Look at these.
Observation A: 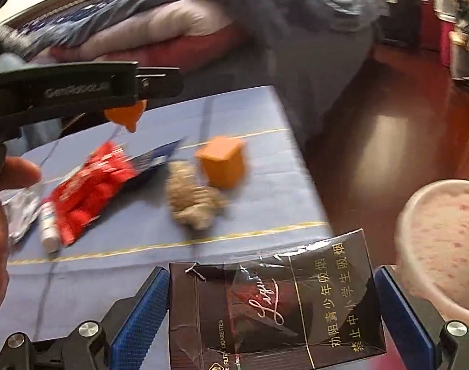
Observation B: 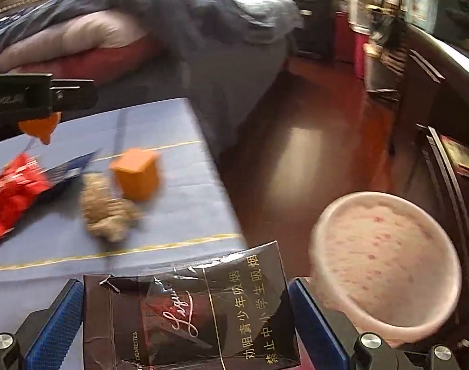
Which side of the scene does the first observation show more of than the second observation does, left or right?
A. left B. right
A
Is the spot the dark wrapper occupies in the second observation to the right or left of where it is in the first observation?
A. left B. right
A
